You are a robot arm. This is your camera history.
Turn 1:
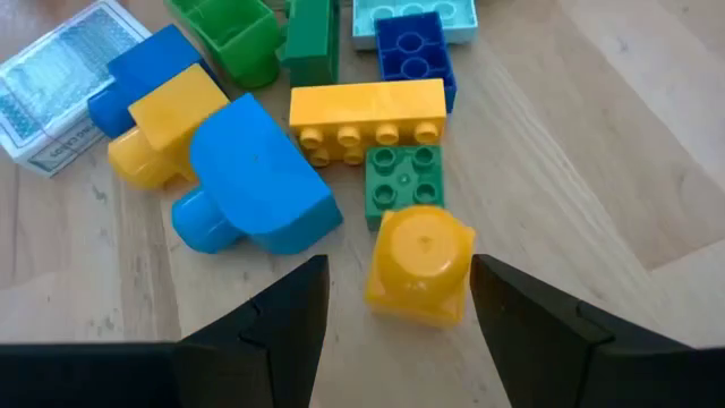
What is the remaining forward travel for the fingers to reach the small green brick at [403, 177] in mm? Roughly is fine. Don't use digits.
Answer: Forty-seven millimetres.
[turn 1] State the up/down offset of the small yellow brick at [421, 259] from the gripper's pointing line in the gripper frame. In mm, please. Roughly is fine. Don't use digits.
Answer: Seven millimetres up.
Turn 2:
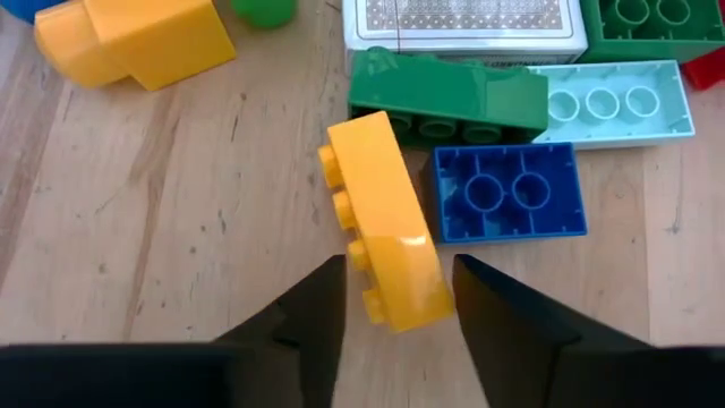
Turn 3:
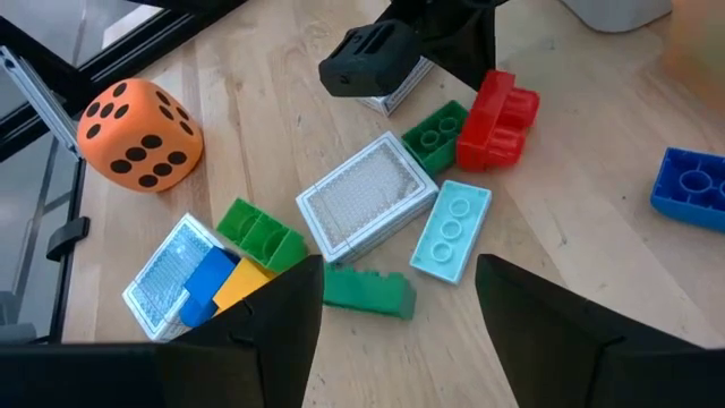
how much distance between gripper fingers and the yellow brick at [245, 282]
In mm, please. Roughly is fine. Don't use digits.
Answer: One hundred seventy-six millimetres.
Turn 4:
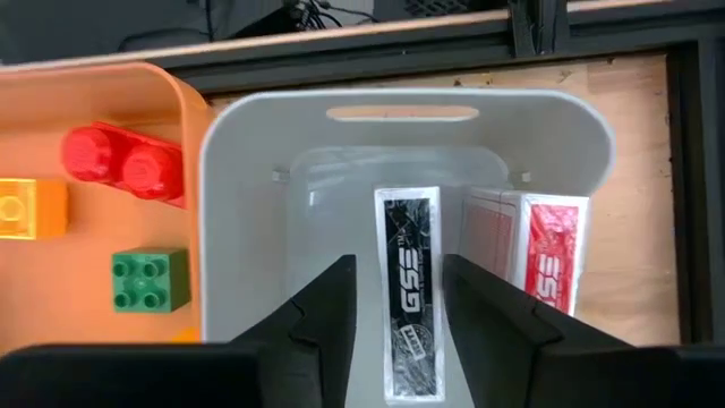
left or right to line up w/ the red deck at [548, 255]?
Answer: Right.
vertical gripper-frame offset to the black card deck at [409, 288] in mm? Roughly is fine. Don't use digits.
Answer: Three millimetres down.
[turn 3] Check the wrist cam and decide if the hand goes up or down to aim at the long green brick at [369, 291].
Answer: Down.
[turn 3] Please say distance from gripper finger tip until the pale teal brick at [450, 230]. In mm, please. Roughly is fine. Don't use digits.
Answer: One hundred thirty-four millimetres.
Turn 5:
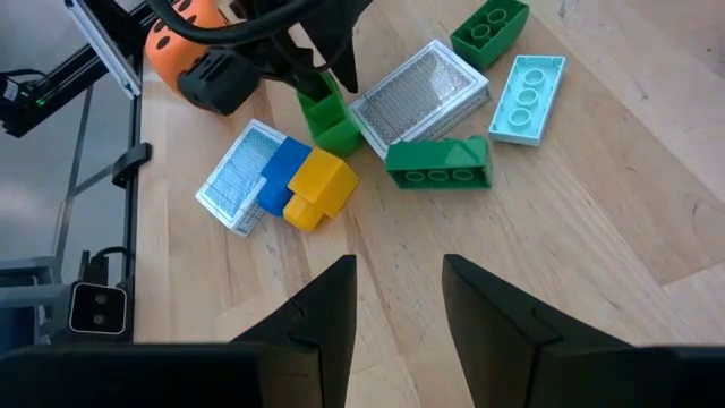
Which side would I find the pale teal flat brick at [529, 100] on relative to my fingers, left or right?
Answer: Right.
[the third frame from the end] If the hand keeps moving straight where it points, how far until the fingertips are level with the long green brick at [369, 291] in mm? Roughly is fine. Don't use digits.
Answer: Ninety millimetres.
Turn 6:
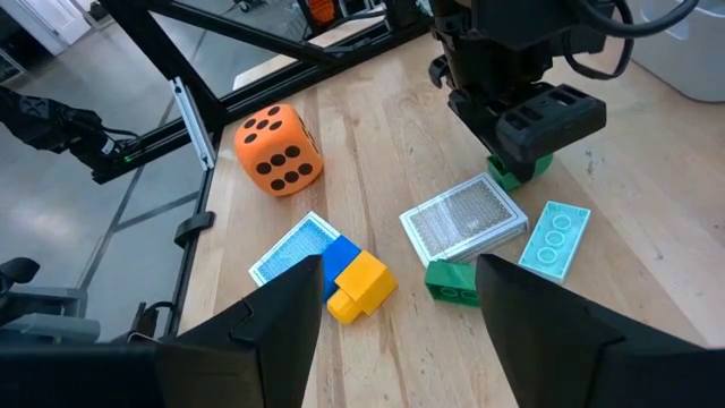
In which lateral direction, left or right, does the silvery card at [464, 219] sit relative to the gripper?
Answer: Right.
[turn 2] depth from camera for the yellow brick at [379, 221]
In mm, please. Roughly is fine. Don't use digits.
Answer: One hundred five millimetres.
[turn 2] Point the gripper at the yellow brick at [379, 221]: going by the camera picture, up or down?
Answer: Up.
